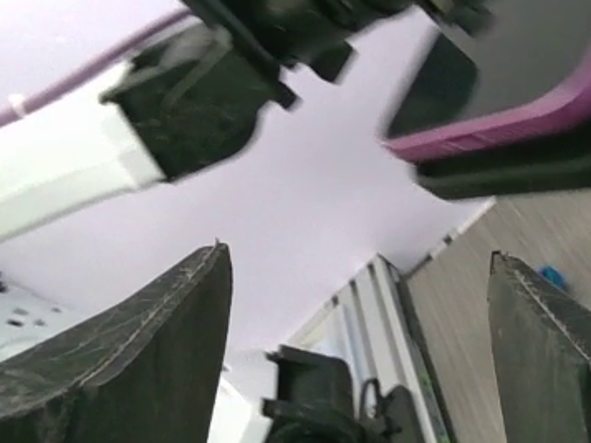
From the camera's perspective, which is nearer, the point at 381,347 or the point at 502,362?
the point at 502,362

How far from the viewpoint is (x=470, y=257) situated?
2.235 ft

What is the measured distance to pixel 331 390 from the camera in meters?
0.508

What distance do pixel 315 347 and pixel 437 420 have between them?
0.816 ft

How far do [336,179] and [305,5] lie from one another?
452mm

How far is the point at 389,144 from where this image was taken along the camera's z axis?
19.1 cm

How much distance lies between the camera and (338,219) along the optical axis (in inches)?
31.44

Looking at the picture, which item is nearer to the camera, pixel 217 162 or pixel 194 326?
pixel 194 326

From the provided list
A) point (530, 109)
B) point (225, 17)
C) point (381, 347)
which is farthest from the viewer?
point (381, 347)

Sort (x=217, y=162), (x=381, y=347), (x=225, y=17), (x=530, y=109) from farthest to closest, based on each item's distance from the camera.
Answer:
(x=381, y=347) > (x=217, y=162) > (x=225, y=17) > (x=530, y=109)

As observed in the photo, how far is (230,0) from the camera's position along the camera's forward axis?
0.341 metres

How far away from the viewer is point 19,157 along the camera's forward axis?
380mm

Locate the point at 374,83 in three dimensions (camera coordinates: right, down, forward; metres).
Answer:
(0.083, -0.142, 0.722)

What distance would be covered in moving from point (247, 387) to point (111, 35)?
386 millimetres

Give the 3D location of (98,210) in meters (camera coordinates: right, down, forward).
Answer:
(-0.204, -0.013, 0.777)

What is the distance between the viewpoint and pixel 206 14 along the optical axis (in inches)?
13.42

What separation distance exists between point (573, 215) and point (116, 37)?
0.455 m

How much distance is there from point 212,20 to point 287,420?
26.3 cm

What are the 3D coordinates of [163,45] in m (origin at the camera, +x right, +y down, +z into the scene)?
(-0.068, -0.092, 0.378)

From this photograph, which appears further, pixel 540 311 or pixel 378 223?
pixel 378 223

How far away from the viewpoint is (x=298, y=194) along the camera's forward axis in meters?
0.781

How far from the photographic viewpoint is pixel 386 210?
79.5 cm

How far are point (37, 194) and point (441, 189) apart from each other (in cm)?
26.6
